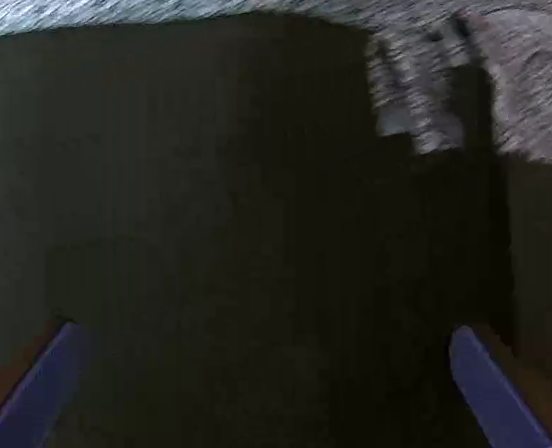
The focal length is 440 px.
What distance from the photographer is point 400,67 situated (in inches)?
5.64

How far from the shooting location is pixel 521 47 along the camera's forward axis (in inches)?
5.50

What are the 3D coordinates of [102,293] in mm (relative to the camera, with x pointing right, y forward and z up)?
(-56, 133, -23)

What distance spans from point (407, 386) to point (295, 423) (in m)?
0.035

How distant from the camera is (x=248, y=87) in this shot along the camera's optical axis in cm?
14.3

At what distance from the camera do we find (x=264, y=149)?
0.460 ft

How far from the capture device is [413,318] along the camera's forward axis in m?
0.127

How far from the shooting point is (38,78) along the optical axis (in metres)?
0.143

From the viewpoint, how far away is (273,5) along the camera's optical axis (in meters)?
0.144

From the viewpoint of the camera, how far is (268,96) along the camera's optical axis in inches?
5.61

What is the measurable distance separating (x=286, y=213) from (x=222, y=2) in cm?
8.0

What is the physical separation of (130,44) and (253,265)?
0.298 ft

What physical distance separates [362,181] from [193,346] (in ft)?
0.242

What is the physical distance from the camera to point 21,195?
13.9 centimetres

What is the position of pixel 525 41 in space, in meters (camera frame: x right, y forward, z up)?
(0.098, 0.140, 0.069)

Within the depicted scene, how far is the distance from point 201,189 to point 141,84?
4.4cm

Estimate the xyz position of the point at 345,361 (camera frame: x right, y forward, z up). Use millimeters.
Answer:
(21, 126, -41)

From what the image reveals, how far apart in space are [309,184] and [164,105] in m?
0.056
